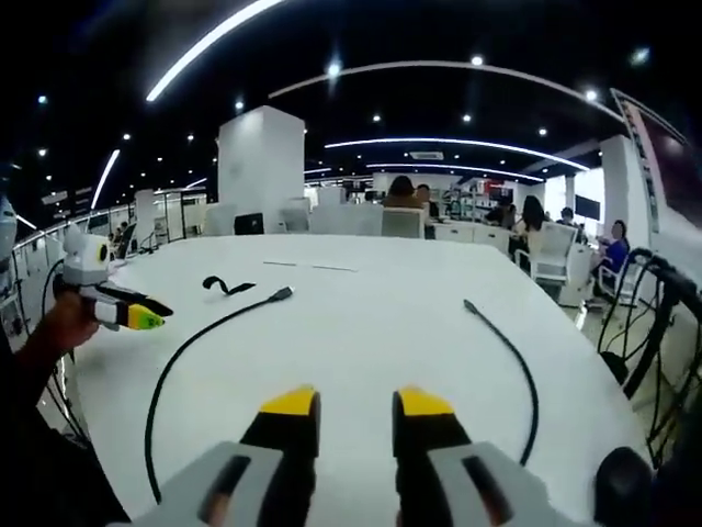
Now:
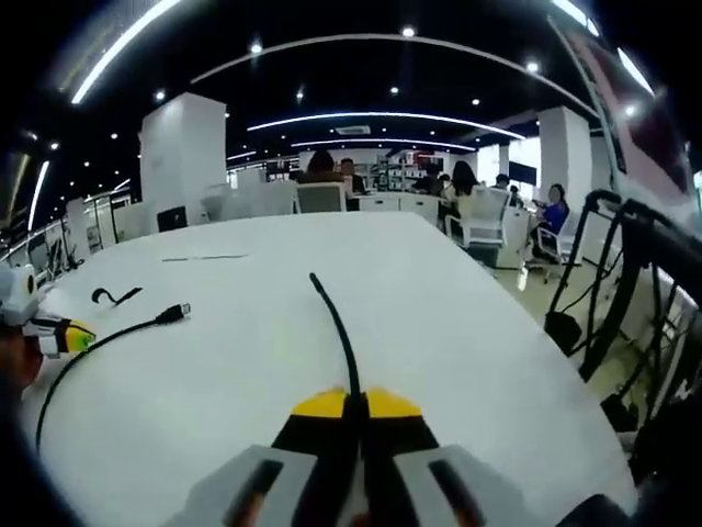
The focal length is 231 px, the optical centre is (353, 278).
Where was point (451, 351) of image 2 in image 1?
[537, 355]
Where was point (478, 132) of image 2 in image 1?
[545, 162]
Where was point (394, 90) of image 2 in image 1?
[465, 118]
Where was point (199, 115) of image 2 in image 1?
[278, 129]
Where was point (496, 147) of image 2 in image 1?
[562, 179]
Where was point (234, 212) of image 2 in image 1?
[319, 226]
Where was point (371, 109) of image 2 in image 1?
[443, 135]
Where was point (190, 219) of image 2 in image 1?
[267, 226]
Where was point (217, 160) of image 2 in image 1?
[296, 174]
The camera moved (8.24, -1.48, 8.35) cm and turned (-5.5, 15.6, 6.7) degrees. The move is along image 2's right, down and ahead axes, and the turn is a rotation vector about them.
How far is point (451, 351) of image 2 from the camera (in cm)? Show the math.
Same point in image 1: (537, 355)
Lens distortion: too large to triangulate
Depth by eye ≈ 17.5 cm
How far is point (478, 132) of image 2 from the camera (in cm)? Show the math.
Same point in image 1: (545, 162)
Lens distortion: too large to triangulate
Depth by eye ≈ 448.4 cm
